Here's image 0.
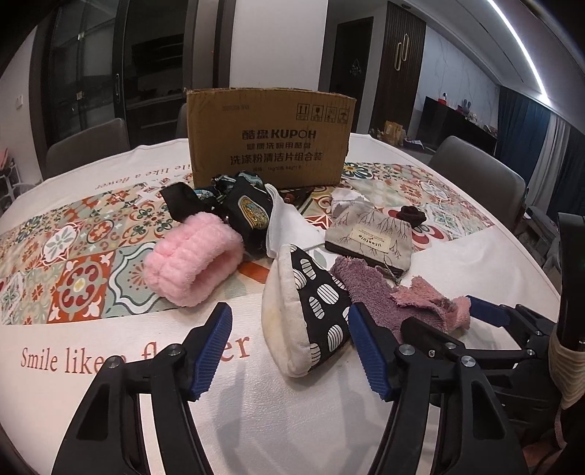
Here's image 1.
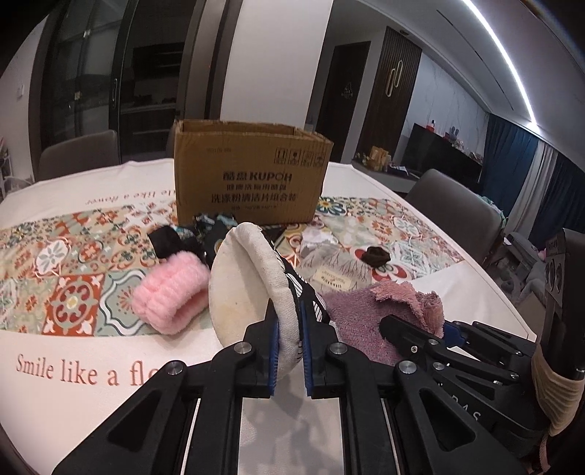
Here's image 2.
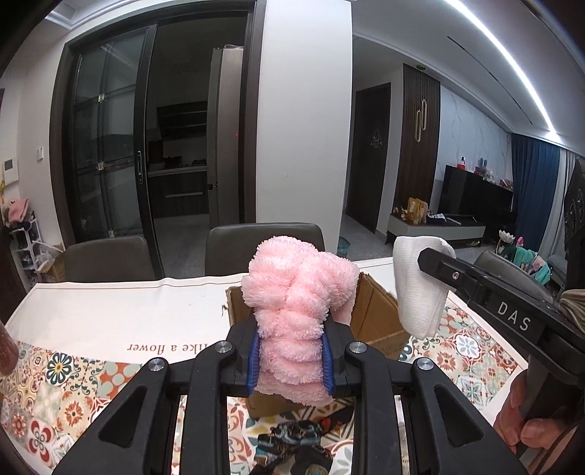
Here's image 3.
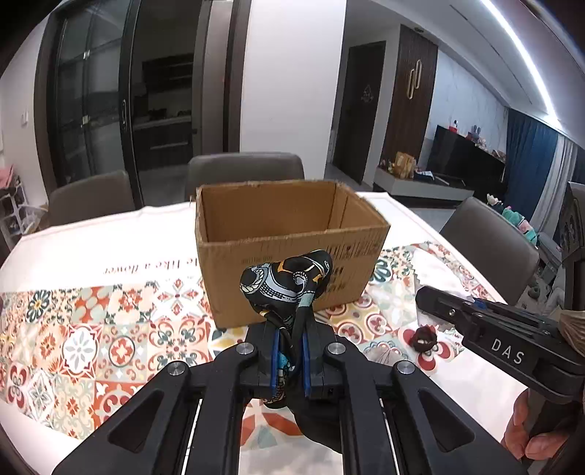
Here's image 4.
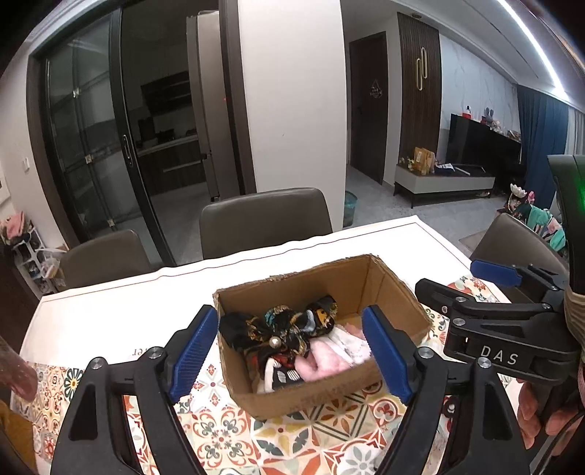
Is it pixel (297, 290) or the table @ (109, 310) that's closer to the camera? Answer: Pixel (297, 290).
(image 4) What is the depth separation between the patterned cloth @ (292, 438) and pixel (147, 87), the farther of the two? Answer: 184.4 cm.
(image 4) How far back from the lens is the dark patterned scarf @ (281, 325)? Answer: 29.8 cm.
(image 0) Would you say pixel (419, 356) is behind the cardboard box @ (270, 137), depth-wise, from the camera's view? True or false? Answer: False.
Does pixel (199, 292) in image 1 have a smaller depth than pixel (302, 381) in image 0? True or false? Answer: False.
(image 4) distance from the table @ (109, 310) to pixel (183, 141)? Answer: 291.5 cm.
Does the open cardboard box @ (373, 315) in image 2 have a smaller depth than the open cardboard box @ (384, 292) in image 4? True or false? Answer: False.
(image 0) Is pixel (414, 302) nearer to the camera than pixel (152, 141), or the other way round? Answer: Pixel (414, 302).
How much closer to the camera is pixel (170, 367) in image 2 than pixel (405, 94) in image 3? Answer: 181.8 cm.
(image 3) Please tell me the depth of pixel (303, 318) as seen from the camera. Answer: 9.3 cm.
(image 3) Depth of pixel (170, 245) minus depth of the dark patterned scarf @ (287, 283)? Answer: 33.5 cm.
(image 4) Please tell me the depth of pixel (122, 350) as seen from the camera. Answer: 34.3 cm.
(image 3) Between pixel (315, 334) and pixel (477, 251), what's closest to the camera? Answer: Pixel (315, 334).
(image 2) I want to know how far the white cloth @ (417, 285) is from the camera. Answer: 15.4 cm.
